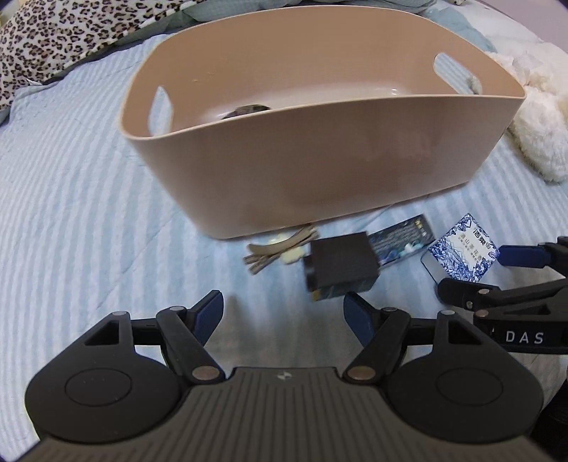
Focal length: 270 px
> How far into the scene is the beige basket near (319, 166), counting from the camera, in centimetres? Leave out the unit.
14.0
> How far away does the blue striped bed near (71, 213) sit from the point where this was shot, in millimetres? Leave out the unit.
218
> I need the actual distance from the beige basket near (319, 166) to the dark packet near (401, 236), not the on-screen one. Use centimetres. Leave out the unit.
7.9
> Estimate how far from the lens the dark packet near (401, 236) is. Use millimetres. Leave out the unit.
171
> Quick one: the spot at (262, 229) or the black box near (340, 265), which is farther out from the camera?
spot at (262, 229)
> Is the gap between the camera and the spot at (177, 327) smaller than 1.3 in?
No.
